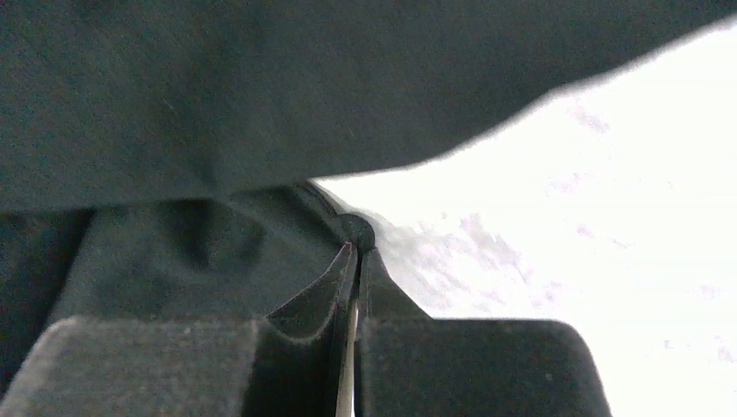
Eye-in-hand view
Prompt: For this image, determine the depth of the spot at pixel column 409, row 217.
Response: about 0.147 meters

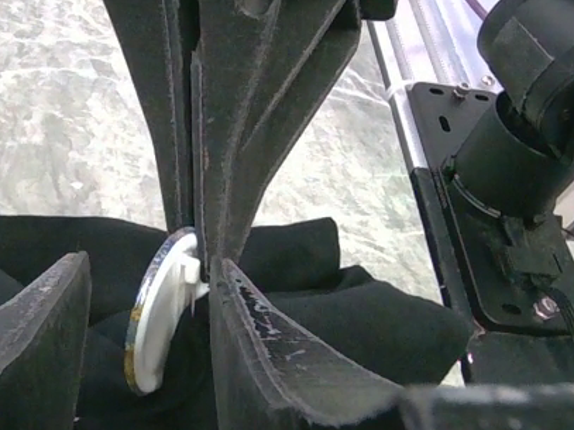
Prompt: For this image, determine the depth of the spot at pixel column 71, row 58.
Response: about 0.410 meters

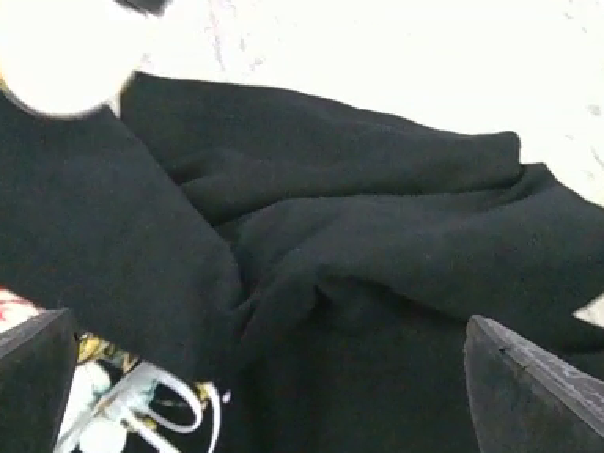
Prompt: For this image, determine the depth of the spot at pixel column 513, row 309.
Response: about 0.278 meters

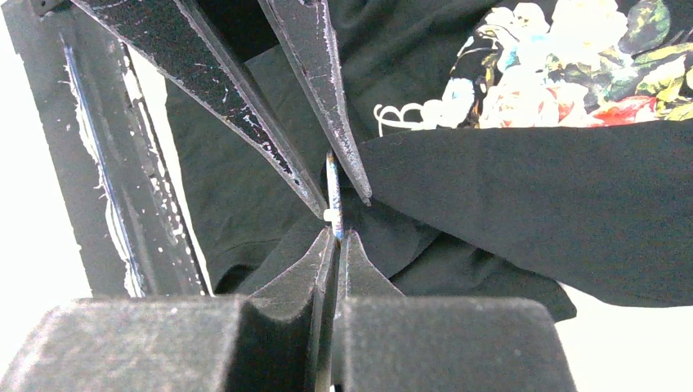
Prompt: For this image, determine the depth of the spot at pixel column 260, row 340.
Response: about 0.039 meters

